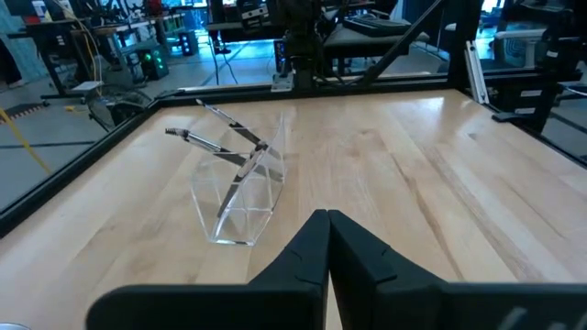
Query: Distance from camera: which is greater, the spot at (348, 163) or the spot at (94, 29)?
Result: The spot at (94, 29)
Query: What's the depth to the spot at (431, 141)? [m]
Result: 0.50 m
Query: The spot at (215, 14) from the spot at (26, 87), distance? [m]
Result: 4.45 m
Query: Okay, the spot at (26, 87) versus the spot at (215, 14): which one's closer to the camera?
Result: The spot at (215, 14)
